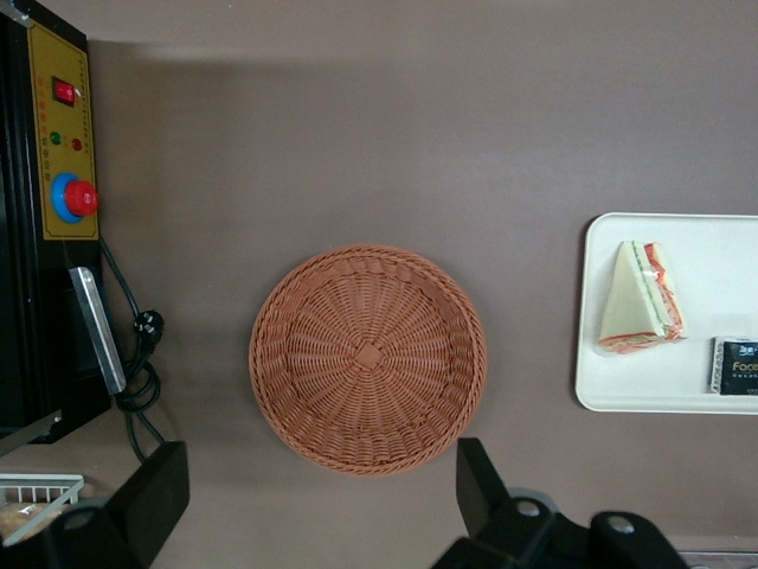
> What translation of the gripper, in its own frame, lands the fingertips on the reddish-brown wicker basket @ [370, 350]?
0.002 m left, 0.101 m down, 0.438 m forward
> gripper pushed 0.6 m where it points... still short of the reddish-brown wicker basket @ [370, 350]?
no
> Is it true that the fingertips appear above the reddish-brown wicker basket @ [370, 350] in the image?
no
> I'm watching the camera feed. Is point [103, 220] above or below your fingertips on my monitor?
above
